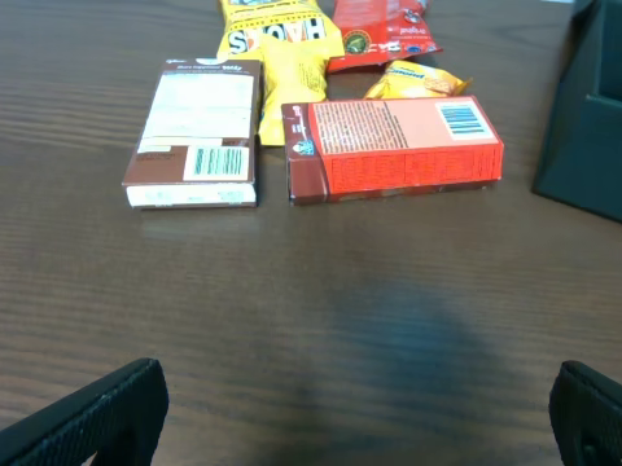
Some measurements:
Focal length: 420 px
> Relative to the hand, does the long yellow packet located at (290,20) fall on the left or right?
The long yellow packet located at (290,20)? left.
> How far forward along the approach axis does the long yellow packet located at (290,20) sit relative to the gripper's fingertips?
Still 14.1 in.
> What up/down adjustment of the end effector, in its own frame, centers it on the long yellow packet located at (290,20)?
Offset is 3.1 in up.
